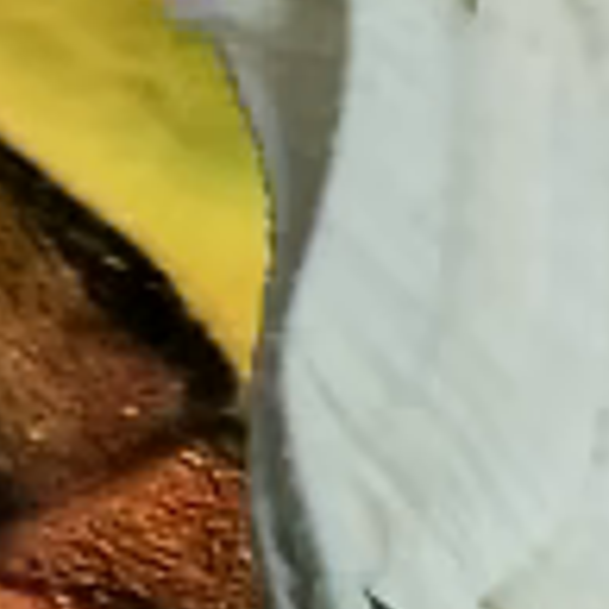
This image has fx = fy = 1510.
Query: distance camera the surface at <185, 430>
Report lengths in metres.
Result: Estimated at 0.303 m.
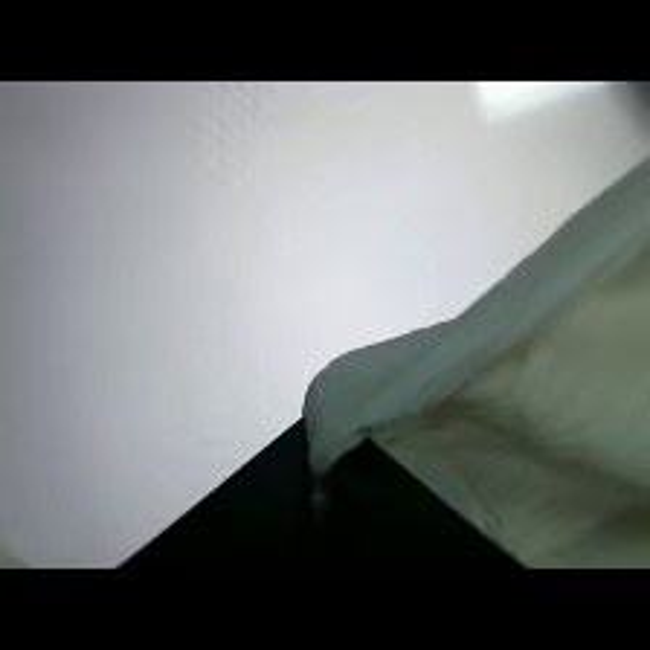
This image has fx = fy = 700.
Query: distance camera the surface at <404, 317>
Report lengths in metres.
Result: Estimated at 0.274 m.
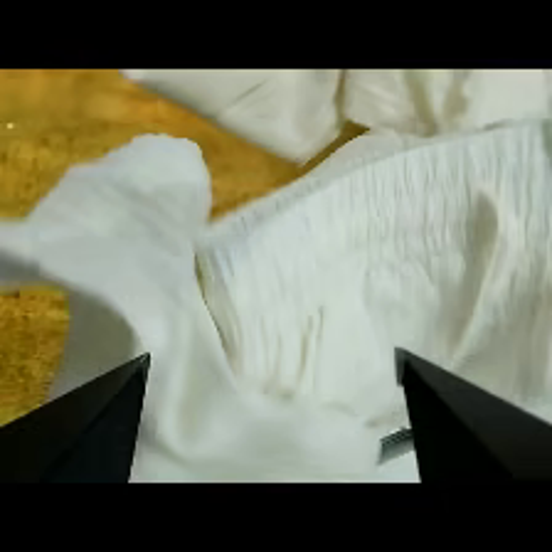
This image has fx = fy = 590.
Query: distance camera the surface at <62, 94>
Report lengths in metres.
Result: Estimated at 0.298 m.
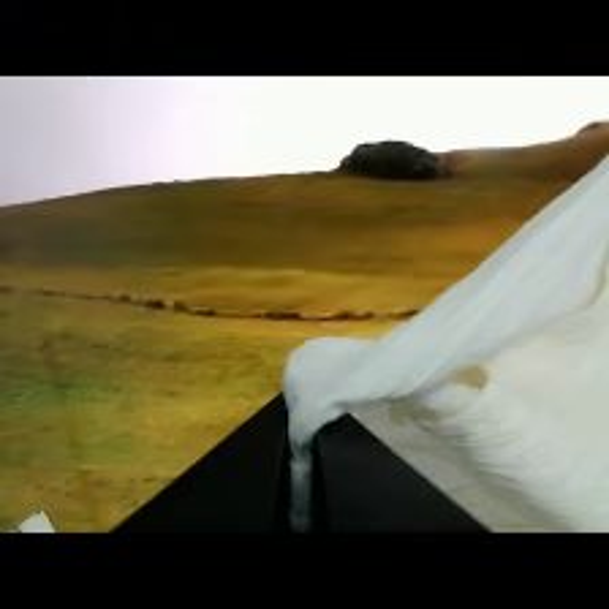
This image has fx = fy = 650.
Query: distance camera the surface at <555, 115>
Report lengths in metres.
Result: Estimated at 0.263 m.
